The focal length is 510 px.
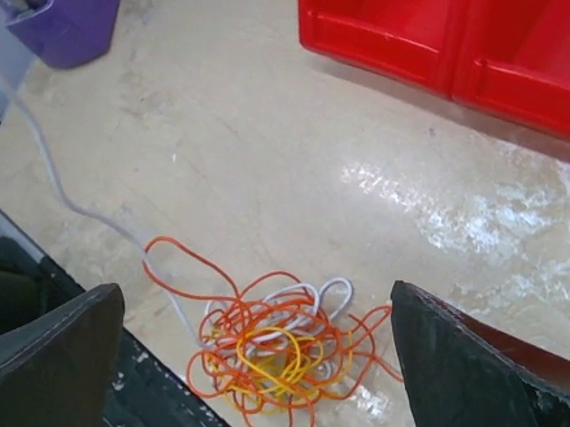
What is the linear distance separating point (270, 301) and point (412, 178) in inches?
4.96

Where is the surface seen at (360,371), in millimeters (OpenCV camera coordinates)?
(46, 98, 314)

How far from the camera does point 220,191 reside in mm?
406

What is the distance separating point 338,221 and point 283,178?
57mm

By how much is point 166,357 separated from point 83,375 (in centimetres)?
28.5

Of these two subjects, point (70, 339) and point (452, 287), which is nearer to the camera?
point (70, 339)

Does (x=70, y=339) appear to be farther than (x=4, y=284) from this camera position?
No

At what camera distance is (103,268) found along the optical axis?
1.458 ft

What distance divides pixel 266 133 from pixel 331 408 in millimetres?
207

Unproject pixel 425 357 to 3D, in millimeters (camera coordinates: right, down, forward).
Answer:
(32, 33, 118)

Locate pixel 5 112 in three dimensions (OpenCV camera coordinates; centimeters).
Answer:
(-34.9, -12.7, 62.2)

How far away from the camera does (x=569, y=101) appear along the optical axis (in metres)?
0.261

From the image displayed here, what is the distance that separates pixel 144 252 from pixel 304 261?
0.150 meters

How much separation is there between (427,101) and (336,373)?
0.186m

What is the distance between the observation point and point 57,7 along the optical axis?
1.576 feet

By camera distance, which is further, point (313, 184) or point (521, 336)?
point (313, 184)

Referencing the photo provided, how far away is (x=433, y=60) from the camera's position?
301 millimetres

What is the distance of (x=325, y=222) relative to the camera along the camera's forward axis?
354 mm

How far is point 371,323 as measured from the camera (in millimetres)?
319

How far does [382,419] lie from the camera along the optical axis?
0.985 ft

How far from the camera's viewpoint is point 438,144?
332 millimetres

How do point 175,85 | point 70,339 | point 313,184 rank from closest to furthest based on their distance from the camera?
1. point 70,339
2. point 313,184
3. point 175,85

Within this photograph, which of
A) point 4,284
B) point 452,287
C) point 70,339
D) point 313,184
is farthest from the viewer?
point 4,284
